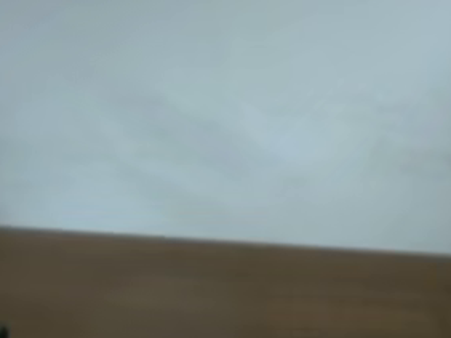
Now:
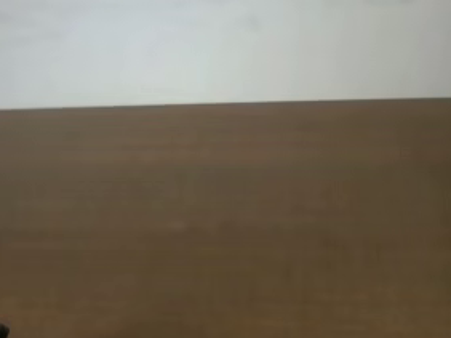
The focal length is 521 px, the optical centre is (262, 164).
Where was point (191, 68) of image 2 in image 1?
[238, 210]
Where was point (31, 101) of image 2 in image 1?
[92, 223]
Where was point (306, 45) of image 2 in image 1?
[343, 201]
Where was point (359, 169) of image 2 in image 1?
[384, 336]
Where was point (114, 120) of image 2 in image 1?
[166, 252]
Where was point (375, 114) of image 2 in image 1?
[402, 270]
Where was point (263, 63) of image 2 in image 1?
[303, 212]
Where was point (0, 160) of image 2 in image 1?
[65, 290]
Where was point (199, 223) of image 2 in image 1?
out of view
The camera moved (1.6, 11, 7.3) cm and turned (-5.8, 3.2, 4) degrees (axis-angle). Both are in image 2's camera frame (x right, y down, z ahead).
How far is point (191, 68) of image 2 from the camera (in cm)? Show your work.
Same point in image 1: (238, 210)
Lens distortion: small
With the camera's turn undone = (238, 210) rotated by (5.8, -3.2, -4) degrees = (210, 160)
Parallax in y = 160 - 68 = 92 px
Pixels from centre = 160 - 164 = -4 px
Depth = (focal length * move down - pixels from centre * move ahead) / parallax = (521 * 11 - (-4) * 7.3) / 92 = (5731 - (-29.2)) / 92 = 5760.2 / 92 = 62.6 cm
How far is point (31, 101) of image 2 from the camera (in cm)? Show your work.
Same point in image 1: (92, 223)
Lens distortion: small
With the camera's turn undone = (92, 223) rotated by (5.8, -3.2, -4) degrees = (63, 184)
Parallax in y = 184 - 101 = 83 px
Pixels from centre = 184 - 164 = 20 px
Depth = (focal length * move down - pixels from centre * move ahead) / parallax = (521 * 11 - 20 * 7.3) / 83 = (5731 - 146) / 83 = 5585 / 83 = 67.3 cm
